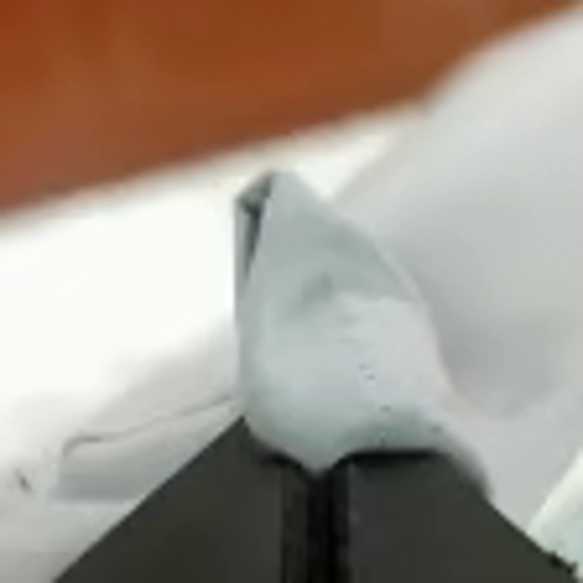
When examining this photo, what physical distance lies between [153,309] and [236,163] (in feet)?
0.615

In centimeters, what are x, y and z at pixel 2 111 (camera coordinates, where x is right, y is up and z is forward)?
(-22.3, 13.9, 96.9)

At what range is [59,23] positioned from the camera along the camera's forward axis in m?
1.060

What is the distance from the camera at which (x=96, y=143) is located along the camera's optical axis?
987 millimetres

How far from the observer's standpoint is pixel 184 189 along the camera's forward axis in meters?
0.992

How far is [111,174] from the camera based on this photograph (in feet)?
3.192

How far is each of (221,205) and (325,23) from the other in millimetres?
301

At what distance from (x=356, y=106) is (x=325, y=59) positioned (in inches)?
2.51

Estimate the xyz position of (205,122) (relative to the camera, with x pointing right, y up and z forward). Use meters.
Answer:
(-0.072, 0.142, 1.049)

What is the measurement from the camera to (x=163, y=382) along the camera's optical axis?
2.804 ft

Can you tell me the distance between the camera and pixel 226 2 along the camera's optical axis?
45.97 inches

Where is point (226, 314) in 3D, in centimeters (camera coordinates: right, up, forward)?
(-4.7, -1.7, 91.9)

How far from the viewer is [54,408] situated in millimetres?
810

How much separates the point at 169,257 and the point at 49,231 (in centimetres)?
8.9

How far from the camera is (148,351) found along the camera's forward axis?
0.867 meters

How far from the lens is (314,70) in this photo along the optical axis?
3.781 feet

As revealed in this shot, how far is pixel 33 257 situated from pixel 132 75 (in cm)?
23.2

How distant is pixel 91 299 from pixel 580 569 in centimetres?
38.9
